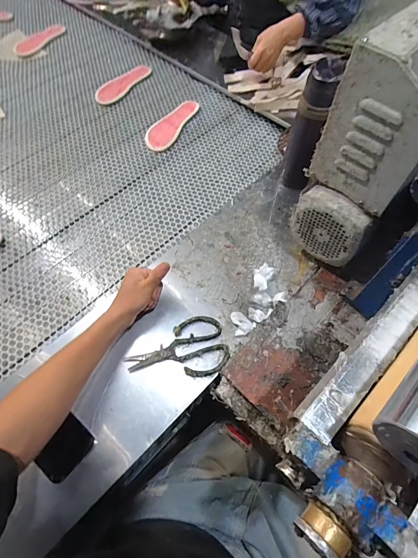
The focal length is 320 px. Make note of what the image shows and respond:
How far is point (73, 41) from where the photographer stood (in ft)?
3.543

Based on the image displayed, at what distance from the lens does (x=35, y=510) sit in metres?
0.445

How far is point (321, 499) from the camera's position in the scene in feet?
0.771

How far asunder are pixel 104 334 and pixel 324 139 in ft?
1.493

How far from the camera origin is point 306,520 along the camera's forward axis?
0.760 ft

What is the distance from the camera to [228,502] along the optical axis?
1.725 ft

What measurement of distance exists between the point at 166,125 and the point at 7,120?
43.9 cm

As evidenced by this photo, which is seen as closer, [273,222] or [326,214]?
[326,214]

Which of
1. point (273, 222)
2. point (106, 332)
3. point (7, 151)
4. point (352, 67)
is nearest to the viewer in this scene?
point (352, 67)

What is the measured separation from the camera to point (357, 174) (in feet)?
1.594

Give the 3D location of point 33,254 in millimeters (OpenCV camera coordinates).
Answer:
(-387, -53, 703)

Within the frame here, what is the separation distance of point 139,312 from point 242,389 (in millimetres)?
217

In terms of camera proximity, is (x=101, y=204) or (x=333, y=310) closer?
(x=333, y=310)

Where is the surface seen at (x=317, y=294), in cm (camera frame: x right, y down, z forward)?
(20.8, 3.0, 61.0)

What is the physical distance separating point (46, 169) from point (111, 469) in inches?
27.82

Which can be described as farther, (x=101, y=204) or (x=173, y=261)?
(x=101, y=204)

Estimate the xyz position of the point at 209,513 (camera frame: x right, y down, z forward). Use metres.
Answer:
(0.001, 0.377, 0.514)

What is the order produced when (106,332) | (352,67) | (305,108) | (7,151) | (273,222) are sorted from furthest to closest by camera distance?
(7,151), (273,222), (305,108), (106,332), (352,67)

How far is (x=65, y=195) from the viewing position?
0.774 meters

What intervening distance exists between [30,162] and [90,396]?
0.631 metres

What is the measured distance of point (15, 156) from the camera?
32.59 inches

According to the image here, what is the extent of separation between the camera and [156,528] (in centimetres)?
50.4

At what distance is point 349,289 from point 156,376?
1.276ft
